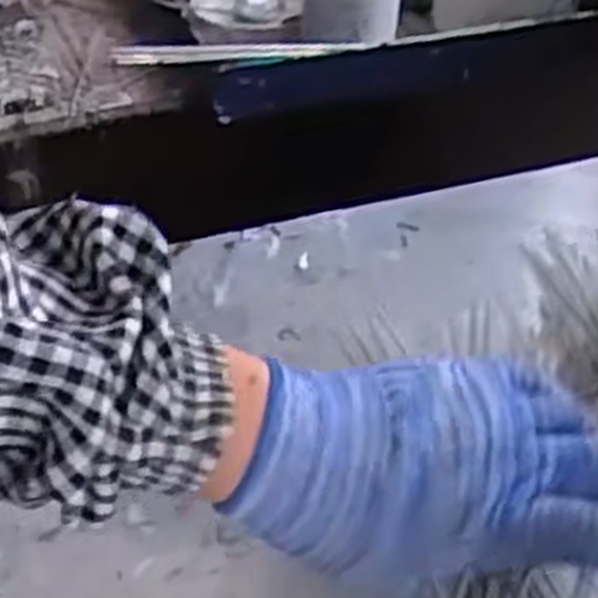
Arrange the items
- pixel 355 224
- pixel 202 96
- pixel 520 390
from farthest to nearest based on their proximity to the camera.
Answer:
1. pixel 202 96
2. pixel 355 224
3. pixel 520 390

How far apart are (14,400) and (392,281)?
32.7cm

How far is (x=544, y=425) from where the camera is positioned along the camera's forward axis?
0.422 meters

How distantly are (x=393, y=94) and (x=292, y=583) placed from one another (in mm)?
481

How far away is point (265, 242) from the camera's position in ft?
2.140

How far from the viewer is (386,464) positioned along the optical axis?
40.5cm

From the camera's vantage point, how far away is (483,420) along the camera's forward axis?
413mm

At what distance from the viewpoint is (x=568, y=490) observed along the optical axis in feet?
1.325

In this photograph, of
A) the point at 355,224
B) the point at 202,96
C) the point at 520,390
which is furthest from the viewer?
the point at 202,96

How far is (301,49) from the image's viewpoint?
79.8 cm

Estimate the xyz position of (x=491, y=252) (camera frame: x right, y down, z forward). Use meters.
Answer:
(0.109, -0.027, 0.641)

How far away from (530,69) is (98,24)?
0.357 meters

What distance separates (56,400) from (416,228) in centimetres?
36.5

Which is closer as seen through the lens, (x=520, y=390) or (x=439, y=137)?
(x=520, y=390)

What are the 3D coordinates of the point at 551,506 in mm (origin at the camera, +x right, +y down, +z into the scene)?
(88, 72, 398)

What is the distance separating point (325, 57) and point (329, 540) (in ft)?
1.554

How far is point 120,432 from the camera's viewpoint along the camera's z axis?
1.184ft

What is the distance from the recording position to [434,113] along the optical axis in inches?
34.74

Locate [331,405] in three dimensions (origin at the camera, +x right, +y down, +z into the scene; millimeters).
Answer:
(12, 40, 416)

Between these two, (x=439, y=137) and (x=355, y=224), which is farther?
(x=439, y=137)

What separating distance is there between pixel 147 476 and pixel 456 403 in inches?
4.72

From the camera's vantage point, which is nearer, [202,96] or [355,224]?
[355,224]

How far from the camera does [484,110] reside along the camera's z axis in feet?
2.927
